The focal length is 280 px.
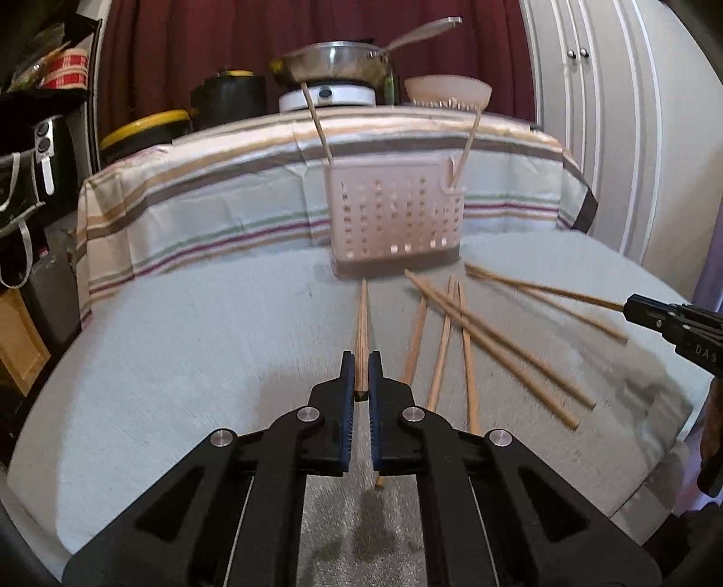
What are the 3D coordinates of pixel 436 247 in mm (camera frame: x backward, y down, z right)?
(-374, -62, 104)

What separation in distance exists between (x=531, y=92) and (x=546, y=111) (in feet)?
0.418

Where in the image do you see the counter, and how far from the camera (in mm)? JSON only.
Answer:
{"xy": [190, 343], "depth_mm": 254}

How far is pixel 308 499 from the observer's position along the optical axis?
12.8 centimetres

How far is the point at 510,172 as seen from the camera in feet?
1.736

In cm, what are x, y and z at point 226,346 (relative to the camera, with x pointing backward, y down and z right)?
(-25.1, 5.4, -13.5)

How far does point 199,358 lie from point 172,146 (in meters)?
0.534

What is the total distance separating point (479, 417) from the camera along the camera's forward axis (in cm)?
17.1

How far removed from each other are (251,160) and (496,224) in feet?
1.796

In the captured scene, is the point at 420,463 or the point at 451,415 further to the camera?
the point at 451,415

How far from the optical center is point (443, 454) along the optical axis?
59 millimetres

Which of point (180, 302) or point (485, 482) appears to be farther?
point (180, 302)

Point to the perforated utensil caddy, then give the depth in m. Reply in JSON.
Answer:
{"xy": [395, 217], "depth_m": 0.338}

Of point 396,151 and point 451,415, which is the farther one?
point 396,151

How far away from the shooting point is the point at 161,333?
26.8cm

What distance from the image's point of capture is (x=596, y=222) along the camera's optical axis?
0.728 metres

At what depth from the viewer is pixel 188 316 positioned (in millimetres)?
299

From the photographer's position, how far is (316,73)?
48.9 centimetres

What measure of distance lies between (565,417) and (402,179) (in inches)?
11.72
